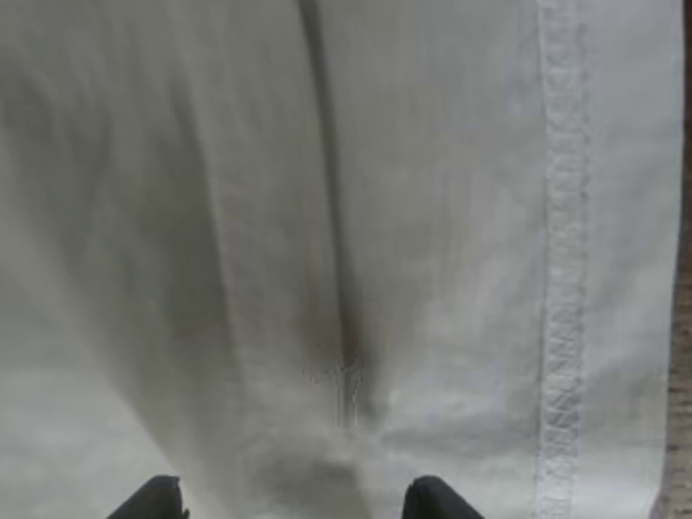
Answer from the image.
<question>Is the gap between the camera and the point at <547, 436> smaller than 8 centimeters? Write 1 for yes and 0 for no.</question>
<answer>0</answer>
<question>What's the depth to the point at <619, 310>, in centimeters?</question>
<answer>Roughly 10.5 centimeters from the viewpoint.</answer>
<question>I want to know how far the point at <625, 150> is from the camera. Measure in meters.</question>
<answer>I'd say 0.100 meters.</answer>
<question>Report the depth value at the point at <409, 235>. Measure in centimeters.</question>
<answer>Close to 10.6 centimeters.</answer>
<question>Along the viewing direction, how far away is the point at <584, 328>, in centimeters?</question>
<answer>The camera is 10.6 centimeters from the point at <584, 328>.</answer>
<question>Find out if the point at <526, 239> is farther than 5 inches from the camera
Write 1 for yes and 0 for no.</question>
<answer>0</answer>
